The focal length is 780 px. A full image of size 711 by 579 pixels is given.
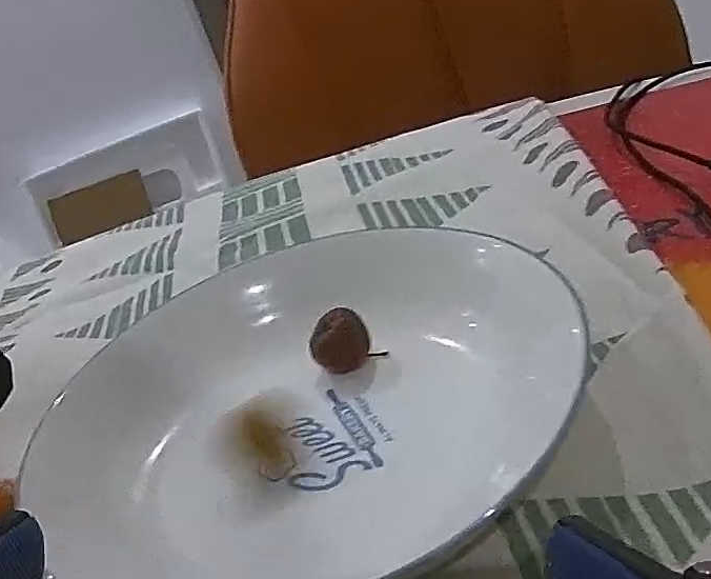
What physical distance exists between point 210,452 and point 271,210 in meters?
0.240

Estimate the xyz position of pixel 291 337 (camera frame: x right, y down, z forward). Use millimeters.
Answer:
(-27, 20, 337)

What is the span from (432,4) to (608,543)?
0.756 metres

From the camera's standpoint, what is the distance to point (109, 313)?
1.441ft

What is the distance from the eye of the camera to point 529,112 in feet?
1.669

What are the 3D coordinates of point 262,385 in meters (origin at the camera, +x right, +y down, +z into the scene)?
(-0.039, 0.040, 0.326)

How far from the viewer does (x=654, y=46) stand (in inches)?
28.66

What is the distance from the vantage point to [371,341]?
0.322m

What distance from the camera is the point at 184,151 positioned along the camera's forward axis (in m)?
1.742

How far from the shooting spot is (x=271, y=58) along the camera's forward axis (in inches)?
28.78

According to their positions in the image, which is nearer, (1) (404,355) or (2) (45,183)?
(1) (404,355)

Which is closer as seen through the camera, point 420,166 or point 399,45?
point 420,166

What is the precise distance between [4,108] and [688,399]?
1773mm

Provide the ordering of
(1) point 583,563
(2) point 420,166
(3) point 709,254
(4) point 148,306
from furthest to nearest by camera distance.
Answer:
1. (2) point 420,166
2. (4) point 148,306
3. (3) point 709,254
4. (1) point 583,563

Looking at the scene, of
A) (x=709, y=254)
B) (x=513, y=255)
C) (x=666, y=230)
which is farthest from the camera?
(x=666, y=230)

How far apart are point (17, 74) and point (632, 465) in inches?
68.79

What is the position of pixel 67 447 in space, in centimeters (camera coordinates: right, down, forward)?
(-11.0, 6.0, 28.2)

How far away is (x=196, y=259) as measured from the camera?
1.521ft

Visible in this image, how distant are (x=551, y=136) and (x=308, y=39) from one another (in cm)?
38.6

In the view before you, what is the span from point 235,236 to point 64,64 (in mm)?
1394

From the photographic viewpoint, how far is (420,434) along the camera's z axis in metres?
0.271

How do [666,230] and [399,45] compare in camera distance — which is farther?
[399,45]

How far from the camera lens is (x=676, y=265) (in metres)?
0.329
